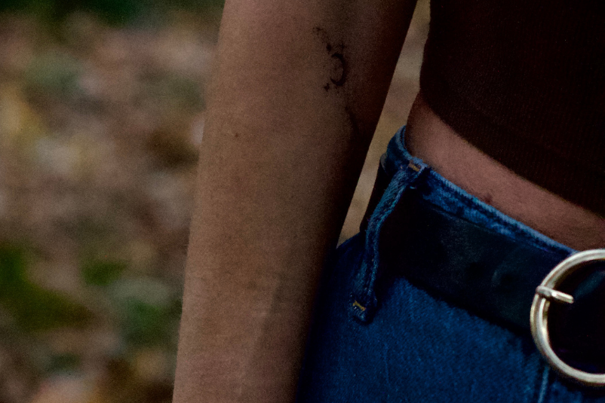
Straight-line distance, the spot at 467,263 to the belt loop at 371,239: 4.4 cm.
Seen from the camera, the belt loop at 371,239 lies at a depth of 56.4 cm.
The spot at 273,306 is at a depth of 59.5 cm.
